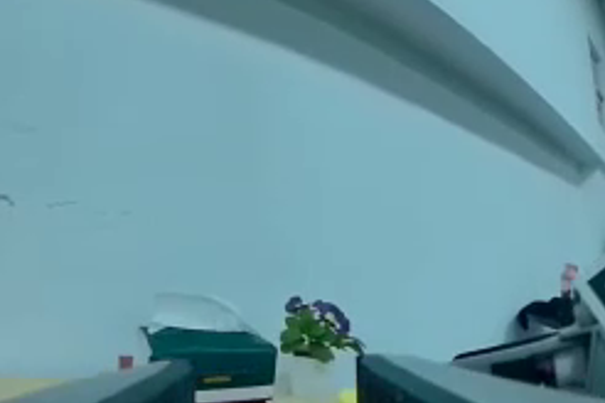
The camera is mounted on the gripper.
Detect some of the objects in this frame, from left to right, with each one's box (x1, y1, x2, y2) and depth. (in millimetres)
- dark green box: [145, 327, 278, 403]; 393 mm
- potted purple flower: [278, 295, 364, 398]; 481 mm

